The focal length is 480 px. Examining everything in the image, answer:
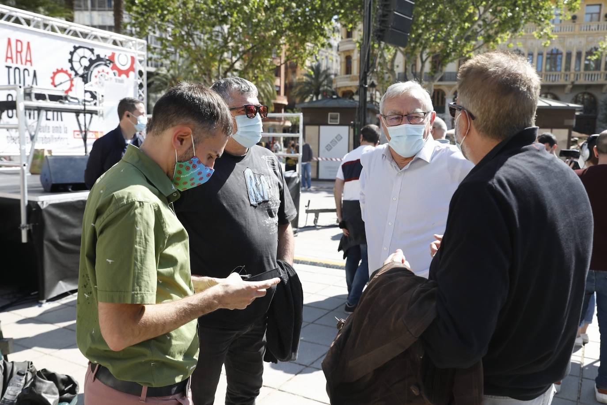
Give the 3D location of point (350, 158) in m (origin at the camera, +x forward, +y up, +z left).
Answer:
(5.78, 0.52, -0.57)

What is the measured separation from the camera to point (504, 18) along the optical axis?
20875mm

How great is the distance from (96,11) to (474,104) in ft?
147

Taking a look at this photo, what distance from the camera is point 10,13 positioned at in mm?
8953

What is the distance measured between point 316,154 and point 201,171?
61.2ft

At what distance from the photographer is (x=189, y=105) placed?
1635 millimetres

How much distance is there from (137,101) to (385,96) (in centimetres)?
308

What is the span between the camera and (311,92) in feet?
174

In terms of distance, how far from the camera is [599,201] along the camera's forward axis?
3.72m

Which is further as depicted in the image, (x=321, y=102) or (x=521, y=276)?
(x=321, y=102)

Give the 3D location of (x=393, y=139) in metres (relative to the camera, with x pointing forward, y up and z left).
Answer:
(2.97, 0.39, -0.55)

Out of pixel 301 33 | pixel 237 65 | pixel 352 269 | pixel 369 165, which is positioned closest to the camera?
pixel 369 165

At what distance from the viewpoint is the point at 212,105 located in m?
1.69

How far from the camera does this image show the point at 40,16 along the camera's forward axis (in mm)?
9359

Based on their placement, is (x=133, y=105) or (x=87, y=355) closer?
(x=87, y=355)

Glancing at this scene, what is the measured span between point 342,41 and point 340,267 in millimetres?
46980

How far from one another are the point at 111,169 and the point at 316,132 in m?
18.7

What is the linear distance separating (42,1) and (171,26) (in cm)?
975

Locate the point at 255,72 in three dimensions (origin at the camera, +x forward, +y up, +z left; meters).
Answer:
(22.53, 6.05, 2.25)

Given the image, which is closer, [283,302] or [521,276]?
[521,276]

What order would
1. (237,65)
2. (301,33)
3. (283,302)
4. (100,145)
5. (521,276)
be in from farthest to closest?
(237,65) → (301,33) → (100,145) → (283,302) → (521,276)

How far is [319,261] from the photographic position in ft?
24.9

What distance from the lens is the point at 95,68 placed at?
34.1ft
